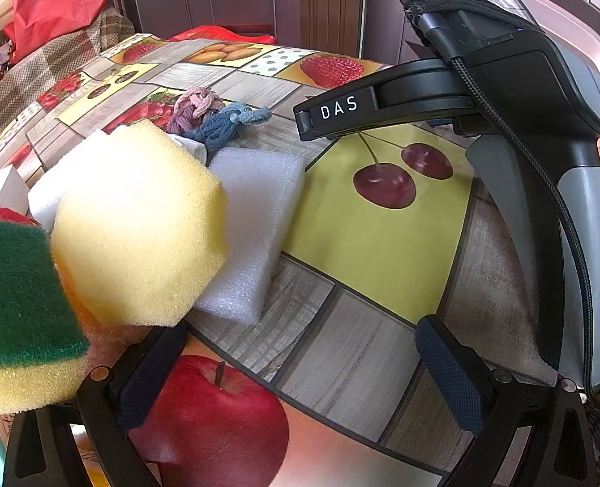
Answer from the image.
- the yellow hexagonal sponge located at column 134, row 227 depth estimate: 69 mm
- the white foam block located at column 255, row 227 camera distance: 119 mm
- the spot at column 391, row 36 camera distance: 416 mm
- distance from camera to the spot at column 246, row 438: 87 mm
